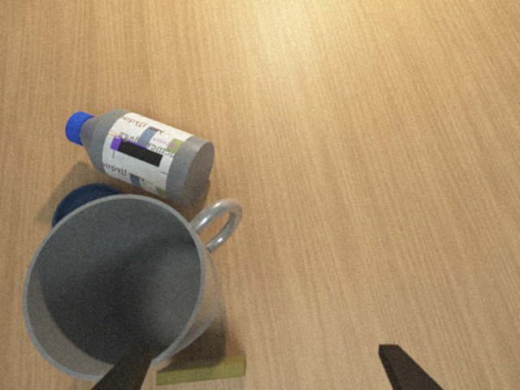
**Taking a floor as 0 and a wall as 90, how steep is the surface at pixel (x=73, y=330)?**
89°

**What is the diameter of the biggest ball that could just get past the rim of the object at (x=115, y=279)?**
9.2 cm

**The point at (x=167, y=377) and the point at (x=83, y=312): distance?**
7.2 cm

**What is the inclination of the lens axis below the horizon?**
71°

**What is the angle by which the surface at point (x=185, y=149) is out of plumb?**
77°

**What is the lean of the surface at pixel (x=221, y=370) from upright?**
89°

